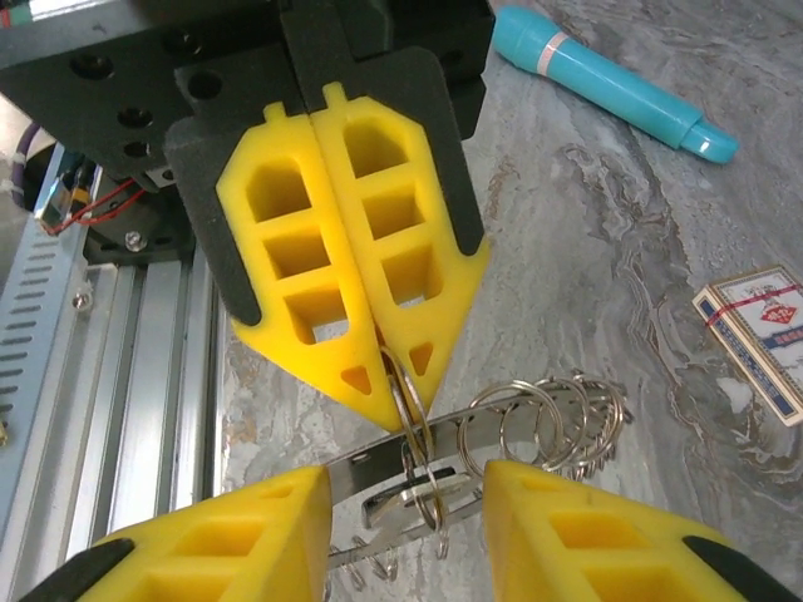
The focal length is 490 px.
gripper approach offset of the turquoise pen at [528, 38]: 42 cm
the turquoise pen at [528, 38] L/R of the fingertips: right
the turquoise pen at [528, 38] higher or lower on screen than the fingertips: higher
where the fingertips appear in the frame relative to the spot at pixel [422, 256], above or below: below
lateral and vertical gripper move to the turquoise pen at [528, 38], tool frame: 11 cm right, 10 cm up
